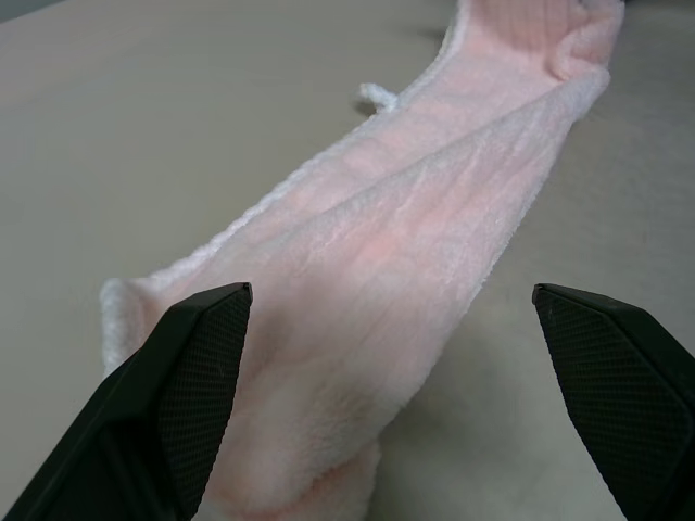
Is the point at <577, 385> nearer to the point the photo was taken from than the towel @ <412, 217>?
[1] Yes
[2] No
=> 1
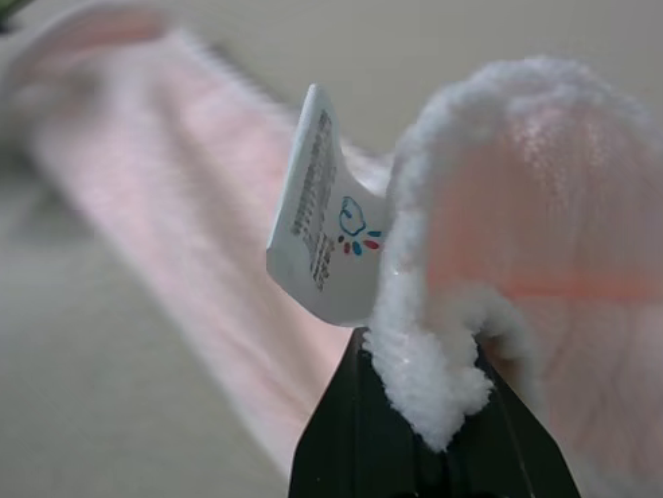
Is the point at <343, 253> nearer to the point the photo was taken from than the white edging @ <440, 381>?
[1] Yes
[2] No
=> 2
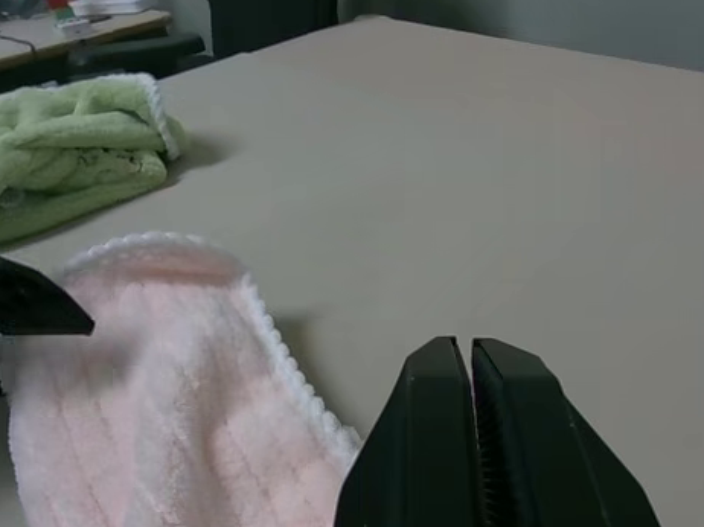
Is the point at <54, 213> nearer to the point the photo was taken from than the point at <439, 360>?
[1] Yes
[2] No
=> 2
